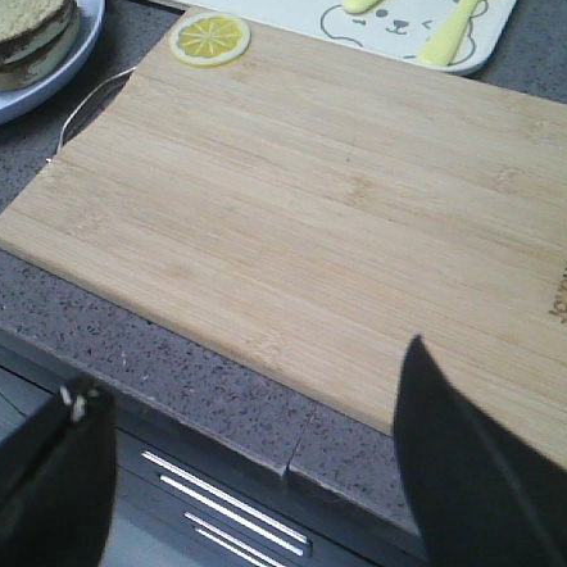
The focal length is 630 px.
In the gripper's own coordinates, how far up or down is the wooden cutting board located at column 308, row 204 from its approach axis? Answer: 4 centimetres down
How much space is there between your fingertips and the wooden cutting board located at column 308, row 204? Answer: approx. 26 centimetres
